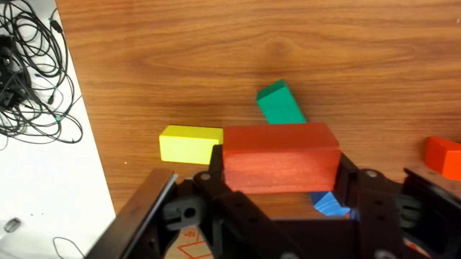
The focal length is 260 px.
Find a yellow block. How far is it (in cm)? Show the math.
Position in the image: (188, 141)
Edge pixels: (189, 162), (191, 126)
Size in the image = sqrt((191 - 189)^2 + (162 - 126)^2) = 36 px
Actual size: about 3.7 cm
Distance = focal length * actual size / size in the image = 260 * 3.7 / 36 = 26.7 cm
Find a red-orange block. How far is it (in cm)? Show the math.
Position in the image: (281, 157)
Edge pixels: (223, 160), (340, 156)
Size in the image = sqrt((340 - 223)^2 + (160 - 156)^2) = 117 px
Actual size: about 6.1 cm
Distance = focal length * actual size / size in the image = 260 * 6.1 / 117 = 13.6 cm
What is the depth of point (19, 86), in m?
1.109
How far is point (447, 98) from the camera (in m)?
0.237
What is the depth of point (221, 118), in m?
0.275
